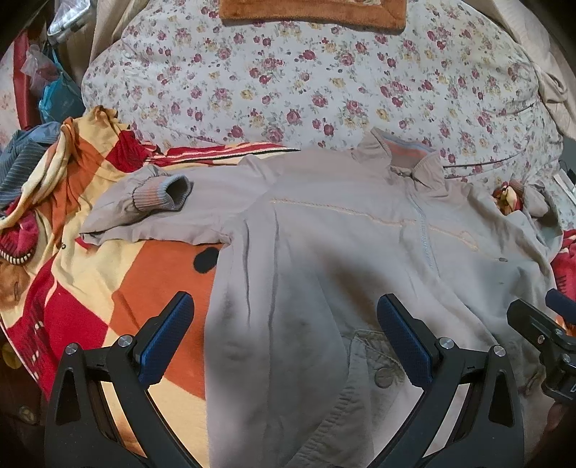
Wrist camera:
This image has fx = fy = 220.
- If I'm looking through this camera, how far away is the surface at 475,225? No need to be exact.
- 0.26 metres
- What's the distance from my viewpoint to the surface at 360,104? No need to be exact.
- 0.34 metres
- Of the surface at 152,205 and the surface at 426,292, which sits deeper in the scene?
- The surface at 152,205
- Camera distance of the surface at 304,82? No need to be exact.
- 0.34 metres
- The surface at 425,280 — depth? No need to be exact.
- 0.16 metres
- Please report the distance between the lens and the surface at 235,397. No need to be exact.
- 0.12 metres
- Between the surface at 304,82 and the surface at 235,397, what's the distance? No need to be exact.
- 0.46 metres
